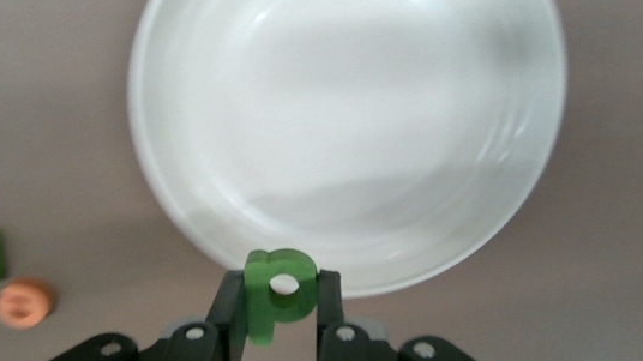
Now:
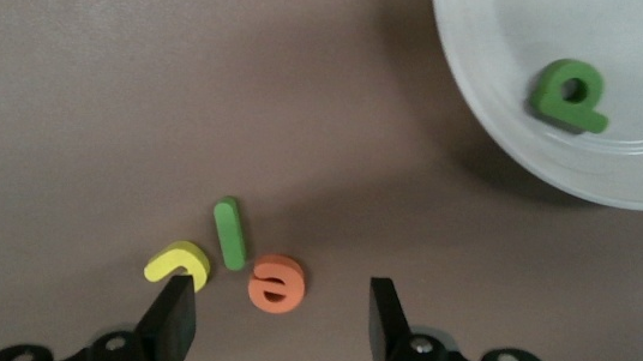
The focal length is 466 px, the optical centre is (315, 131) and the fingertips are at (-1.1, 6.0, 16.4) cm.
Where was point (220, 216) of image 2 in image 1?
out of view
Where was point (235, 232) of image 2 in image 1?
out of view
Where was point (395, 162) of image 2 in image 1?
[132, 218]
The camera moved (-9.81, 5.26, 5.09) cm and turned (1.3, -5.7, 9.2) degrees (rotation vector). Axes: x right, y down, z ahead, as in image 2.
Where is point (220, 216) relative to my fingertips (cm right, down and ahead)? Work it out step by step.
Match in image 1: out of view, so can't triangulate
Depth ≈ 19.8 cm
Right of the camera = (x - centre x) · depth / focal length = (220 - 315) · 19.8 / 466 = -4.0 cm
Down from the camera = (y - centre y) · depth / focal length = (216 - 131) · 19.8 / 466 = 3.6 cm
Offset = (right, down, depth) - fingertips = (-4.0, 3.6, 19.8) - (-1.1, 6.0, 16.4) = (-2.9, -2.4, 3.4) cm
Would closing now pinch that exact spot? no
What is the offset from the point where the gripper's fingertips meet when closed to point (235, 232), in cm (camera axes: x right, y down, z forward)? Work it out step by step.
Match in image 1: out of view, so can't triangulate
Depth ≈ 20.0 cm
Right of the camera = (x - centre x) · depth / focal length = (235 - 315) · 20.0 / 466 = -3.4 cm
Down from the camera = (y - centre y) · depth / focal length = (232 - 131) · 20.0 / 466 = 4.3 cm
Offset = (right, down, depth) - fingertips = (-3.4, 4.3, 20.0) - (-1.1, 6.0, 16.4) = (-2.3, -1.7, 3.6) cm
Would closing now pinch that exact spot? no
